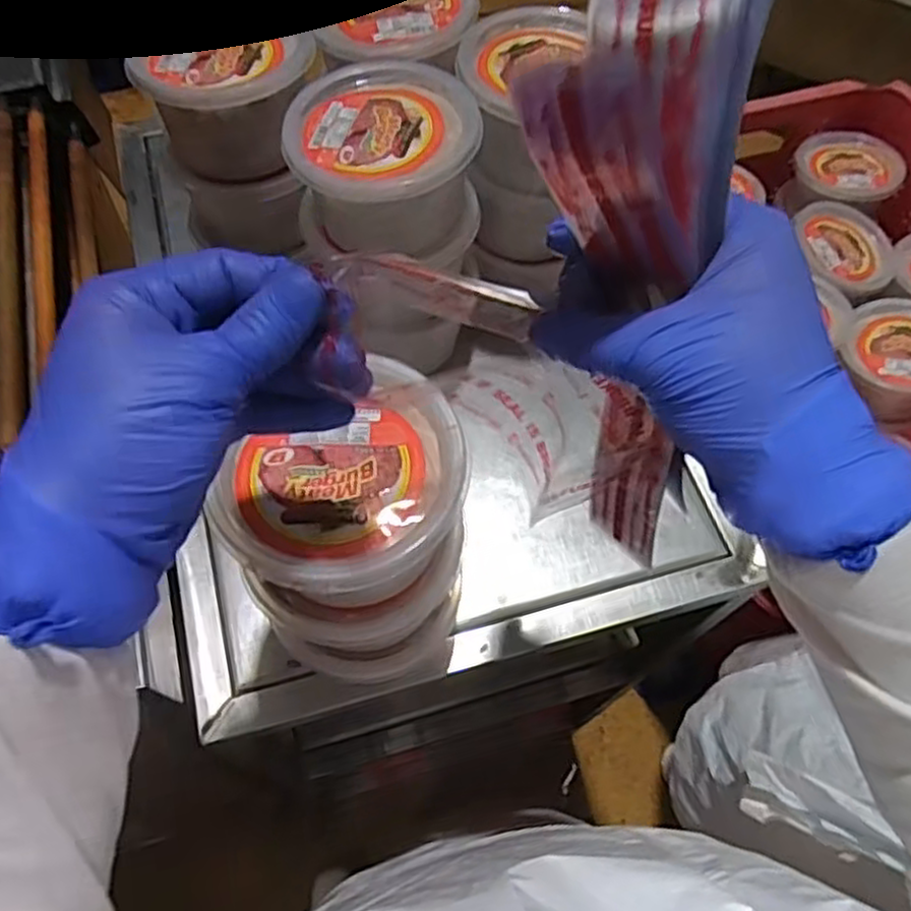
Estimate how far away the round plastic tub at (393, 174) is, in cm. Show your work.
Endpoints: (281, 138), (482, 138)
Actual span ≈ 13.0 cm
Span in the image = 482 - 281 = 201 px
Focal length ≈ 740 px
Depth = focal length × actual span / span in the image = 740 × 13.0 / 201 = 47.9 cm
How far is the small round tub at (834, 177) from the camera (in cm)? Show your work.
Endpoints: (780, 186), (901, 189)
Actual span ≈ 14.7 cm
Span in the image = √((901 - 780)² + (189 - 186)²) = 121 px
Depth = focal length × actual span / span in the image = 740 × 14.7 / 121 = 89.9 cm
